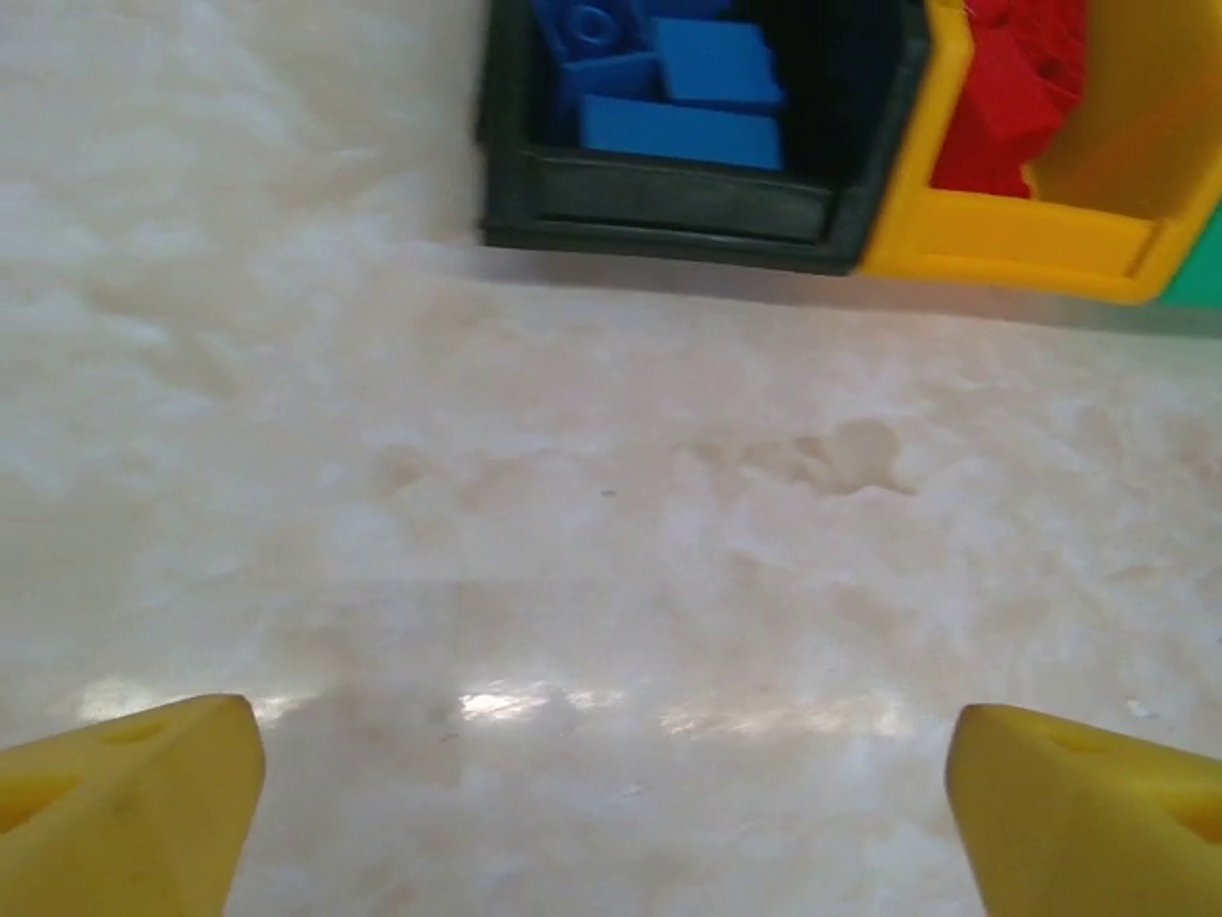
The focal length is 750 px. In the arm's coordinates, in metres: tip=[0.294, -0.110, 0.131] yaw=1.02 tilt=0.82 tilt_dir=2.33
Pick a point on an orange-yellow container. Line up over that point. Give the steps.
Orange-yellow container: pixel (1127, 180)
Going straight down, the gripper lands at: (482, 730)
Offset right in the picture ≈ 0.214 m
Offset up in the picture ≈ 0.188 m
Picture right, in the arm's axes = (cos(yaw), sin(yaw)) = (cos(1.02), sin(1.02)) = (0.523, 0.852)
Picture up, in the arm's axes = (-sin(yaw), cos(yaw)) = (-0.852, 0.523)
Move = offset right · picture right + offset up · picture up = 0.214 · (0.523, 0.852) + 0.188 · (-0.852, 0.523) = (-0.048, 0.281) m
New position = tip + move = (0.294, -0.110) + (-0.048, 0.281) = (0.246, 0.171) m
Length of the move = √((-0.048)² + 0.281²) = 0.285 m
Lined up to begin with (within 0.02 m)? 0.285 ≥ 0.02, so no
